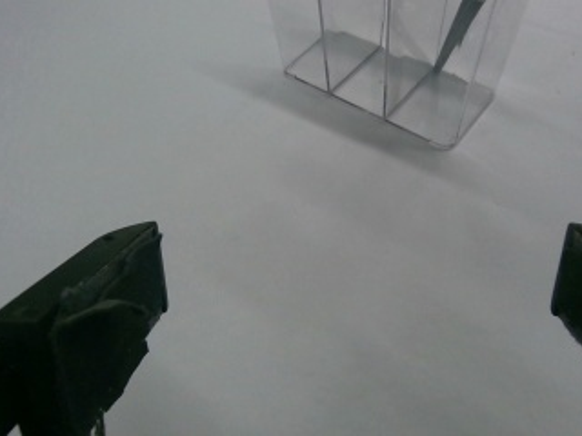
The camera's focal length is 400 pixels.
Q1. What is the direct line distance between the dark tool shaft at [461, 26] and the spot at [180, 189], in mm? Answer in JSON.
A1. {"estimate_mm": 164}

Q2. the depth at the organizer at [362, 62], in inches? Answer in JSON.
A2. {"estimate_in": 8.1}

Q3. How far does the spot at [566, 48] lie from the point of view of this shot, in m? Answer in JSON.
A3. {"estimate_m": 0.241}

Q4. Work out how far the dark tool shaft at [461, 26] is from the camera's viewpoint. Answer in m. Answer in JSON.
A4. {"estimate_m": 0.154}

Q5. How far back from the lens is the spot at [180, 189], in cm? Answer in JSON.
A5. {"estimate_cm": 23.1}

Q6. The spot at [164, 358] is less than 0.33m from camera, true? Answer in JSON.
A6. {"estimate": true}

